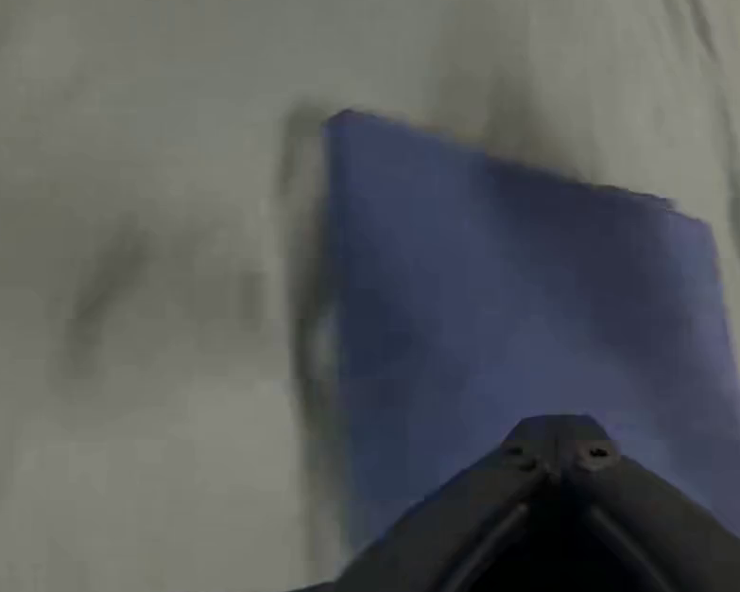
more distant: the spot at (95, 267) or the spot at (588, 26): spot at (588, 26)
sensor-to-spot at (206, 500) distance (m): 0.167
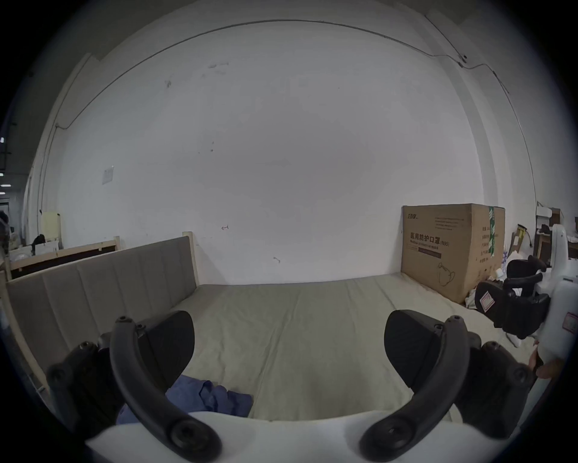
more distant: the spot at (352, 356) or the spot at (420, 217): spot at (420, 217)
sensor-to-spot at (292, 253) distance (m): 1.086
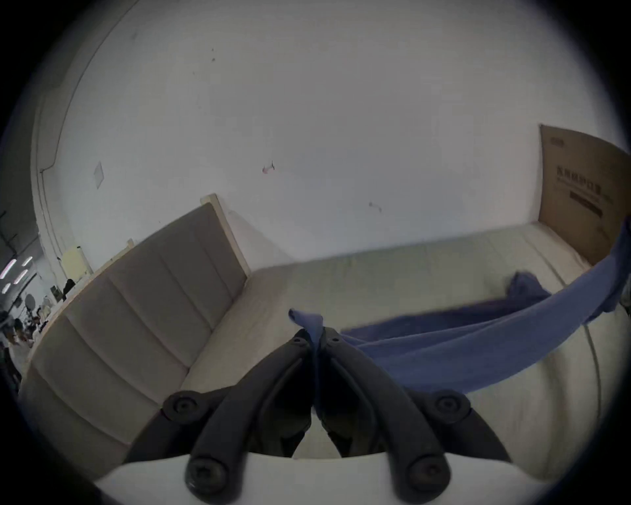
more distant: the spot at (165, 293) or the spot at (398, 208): spot at (398, 208)
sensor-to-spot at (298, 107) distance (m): 0.480
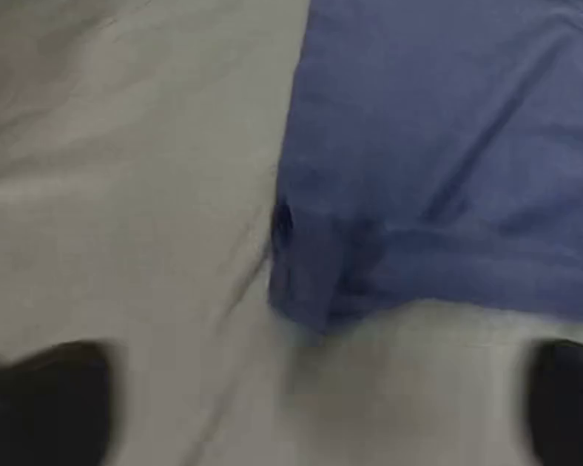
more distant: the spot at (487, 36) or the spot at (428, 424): spot at (487, 36)
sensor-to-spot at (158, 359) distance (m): 0.167
